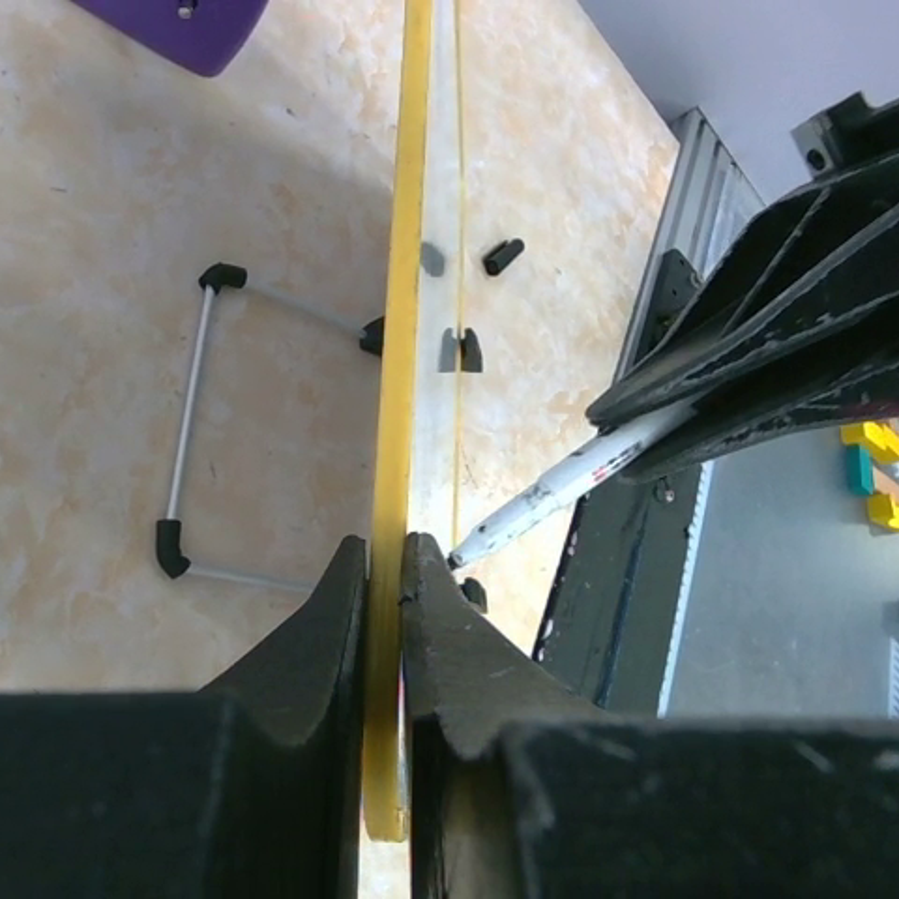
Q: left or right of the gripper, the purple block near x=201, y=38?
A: left
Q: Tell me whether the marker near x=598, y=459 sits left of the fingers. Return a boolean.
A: false
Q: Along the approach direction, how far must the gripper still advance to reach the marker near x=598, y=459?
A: 4.4 cm
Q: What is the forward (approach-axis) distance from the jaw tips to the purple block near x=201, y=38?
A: 33.8 cm
